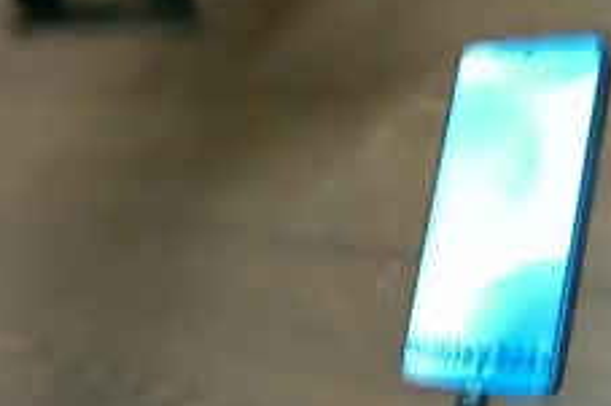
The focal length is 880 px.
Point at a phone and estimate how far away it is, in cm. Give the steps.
Location: (523, 127)
Edges: (478, 391), (535, 39)
Span in the image = √((535 - 478)² + (391 - 39)²) = 357 px
Physical span ≈ 16.3 cm
Depth = focal length · physical span / span in the image = 880 · 16.3 / 357 = 40.2 cm
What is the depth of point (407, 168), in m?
0.430
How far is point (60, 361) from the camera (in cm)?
53.3
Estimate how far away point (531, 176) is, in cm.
38.6
